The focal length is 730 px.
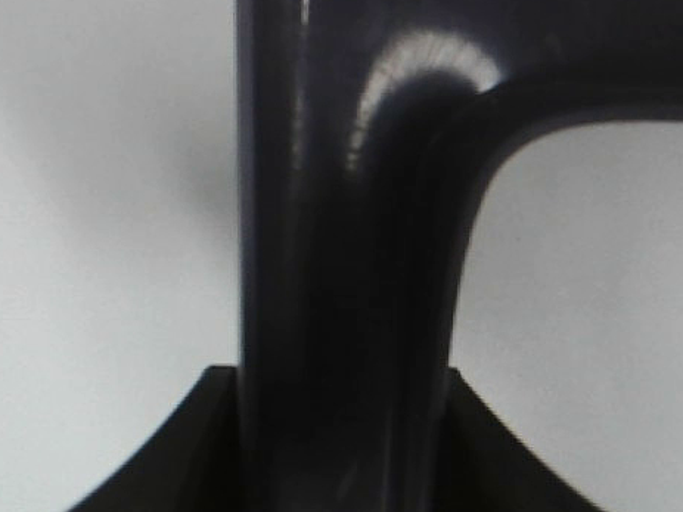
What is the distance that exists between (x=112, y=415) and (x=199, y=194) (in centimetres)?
6.7

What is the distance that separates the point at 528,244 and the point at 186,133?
0.078m

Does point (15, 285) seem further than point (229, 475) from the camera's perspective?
Yes

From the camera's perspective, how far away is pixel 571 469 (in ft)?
0.605

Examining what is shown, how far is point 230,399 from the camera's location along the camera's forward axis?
0.345ft

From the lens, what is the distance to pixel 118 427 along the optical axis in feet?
0.622

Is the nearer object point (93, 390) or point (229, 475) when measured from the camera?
point (229, 475)

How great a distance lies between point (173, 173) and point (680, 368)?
123 mm

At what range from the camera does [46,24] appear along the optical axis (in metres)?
0.147

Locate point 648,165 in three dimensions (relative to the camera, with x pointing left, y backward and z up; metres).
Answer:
(-0.063, -0.151, 0.019)

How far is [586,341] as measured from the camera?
16.9 centimetres

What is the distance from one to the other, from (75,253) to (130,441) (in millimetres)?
54

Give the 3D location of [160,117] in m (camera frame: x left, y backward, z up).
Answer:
(0.039, -0.154, 0.030)

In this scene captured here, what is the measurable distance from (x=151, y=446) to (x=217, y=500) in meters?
0.013

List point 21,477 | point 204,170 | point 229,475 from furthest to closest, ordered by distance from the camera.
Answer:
point 21,477 → point 204,170 → point 229,475

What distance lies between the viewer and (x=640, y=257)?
0.523ft

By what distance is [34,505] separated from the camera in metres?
0.203

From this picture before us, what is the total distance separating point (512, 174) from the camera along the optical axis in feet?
0.505

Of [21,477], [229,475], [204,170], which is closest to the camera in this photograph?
[229,475]

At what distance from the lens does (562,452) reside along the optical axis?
0.598 feet

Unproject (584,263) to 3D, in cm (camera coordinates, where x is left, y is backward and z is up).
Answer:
(-5.3, -16.1, -0.2)

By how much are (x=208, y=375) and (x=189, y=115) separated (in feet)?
0.212

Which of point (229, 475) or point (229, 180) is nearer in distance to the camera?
point (229, 475)
